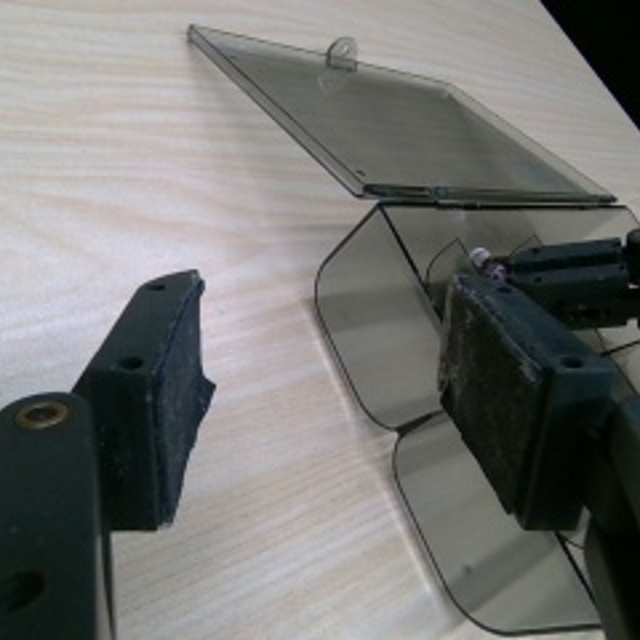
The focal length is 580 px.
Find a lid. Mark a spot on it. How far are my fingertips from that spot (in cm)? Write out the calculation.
Where the fingertips would meet: at (337, 330), depth ~ 11.2 cm
Lid: at (350, 110), depth ~ 27.8 cm
Ahead = object depth - fingertip depth = 27.8 - 11.2 = 16.6 cm
Right of the fingertips ~ 2.1 cm
Down from the fingertips ~ -10.3 cm
Distance = sqrt(ahead**2 + right**2 + down**2) = sqrt(16.6**2 + 2.1**2 + (-10.3)**2) = 19.6 cm
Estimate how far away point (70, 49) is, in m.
0.202
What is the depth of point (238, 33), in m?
0.264
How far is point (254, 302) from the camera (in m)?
0.187
